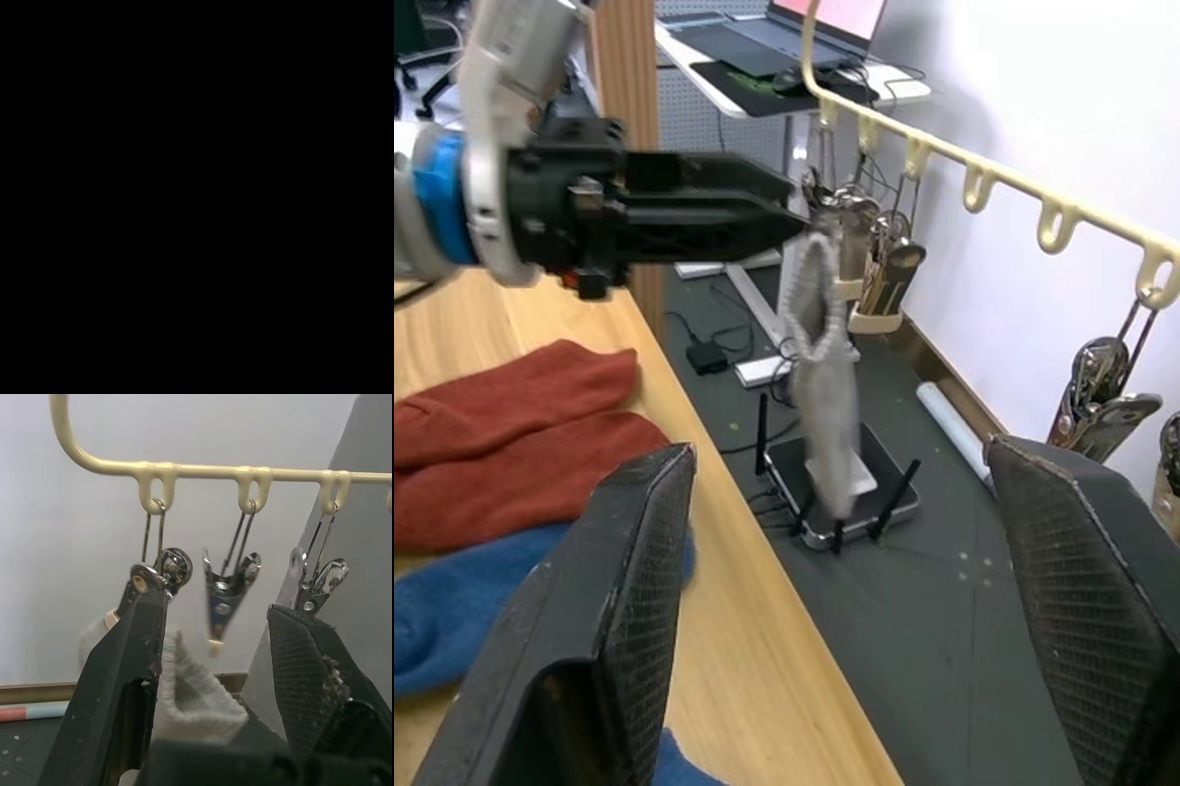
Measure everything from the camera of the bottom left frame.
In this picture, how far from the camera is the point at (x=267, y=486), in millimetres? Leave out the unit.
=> 200
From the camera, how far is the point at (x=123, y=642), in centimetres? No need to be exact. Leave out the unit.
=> 7
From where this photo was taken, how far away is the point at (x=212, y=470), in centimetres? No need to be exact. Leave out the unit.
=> 18
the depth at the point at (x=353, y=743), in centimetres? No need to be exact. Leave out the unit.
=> 6
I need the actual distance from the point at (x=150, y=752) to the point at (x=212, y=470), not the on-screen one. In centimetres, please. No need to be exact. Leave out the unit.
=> 16
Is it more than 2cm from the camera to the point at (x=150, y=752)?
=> yep
